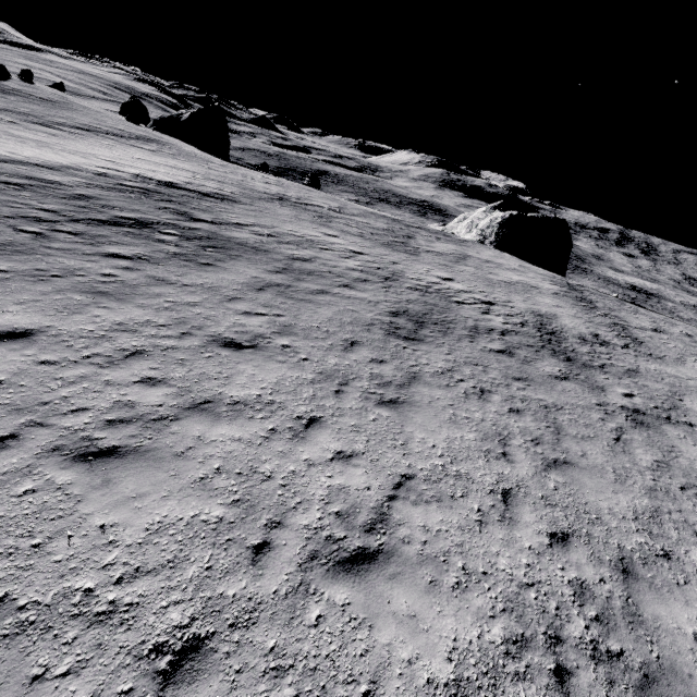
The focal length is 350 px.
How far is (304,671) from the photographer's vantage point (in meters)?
3.76

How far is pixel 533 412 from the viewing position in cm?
1012

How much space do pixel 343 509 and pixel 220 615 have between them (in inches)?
86.7

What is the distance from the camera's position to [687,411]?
1336 cm

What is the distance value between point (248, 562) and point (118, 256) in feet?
36.1

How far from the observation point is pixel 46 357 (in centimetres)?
676

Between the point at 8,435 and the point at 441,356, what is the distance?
10.5 meters

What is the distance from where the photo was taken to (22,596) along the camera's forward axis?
12.1ft

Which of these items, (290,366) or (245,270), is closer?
(290,366)

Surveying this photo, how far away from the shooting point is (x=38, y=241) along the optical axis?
1083 centimetres

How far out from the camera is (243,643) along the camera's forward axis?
383cm

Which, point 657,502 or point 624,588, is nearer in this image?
point 624,588

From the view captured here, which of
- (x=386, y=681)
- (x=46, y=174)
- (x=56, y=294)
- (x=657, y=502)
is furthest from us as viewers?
(x=46, y=174)

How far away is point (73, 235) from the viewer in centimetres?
1185

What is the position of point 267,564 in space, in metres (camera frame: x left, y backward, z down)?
(1.07, -4.59, 2.85)

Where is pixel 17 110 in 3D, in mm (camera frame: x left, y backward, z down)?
(28172, -29703, -20282)

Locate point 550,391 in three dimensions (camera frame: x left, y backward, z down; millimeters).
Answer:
(-6771, -11680, 1442)

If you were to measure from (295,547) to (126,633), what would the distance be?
2020 mm

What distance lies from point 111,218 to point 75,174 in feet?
23.1

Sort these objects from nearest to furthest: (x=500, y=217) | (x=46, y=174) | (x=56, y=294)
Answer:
1. (x=56, y=294)
2. (x=46, y=174)
3. (x=500, y=217)

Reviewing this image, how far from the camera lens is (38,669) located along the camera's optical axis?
326 cm

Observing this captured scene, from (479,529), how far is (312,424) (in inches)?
141

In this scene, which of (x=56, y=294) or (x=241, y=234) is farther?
(x=241, y=234)
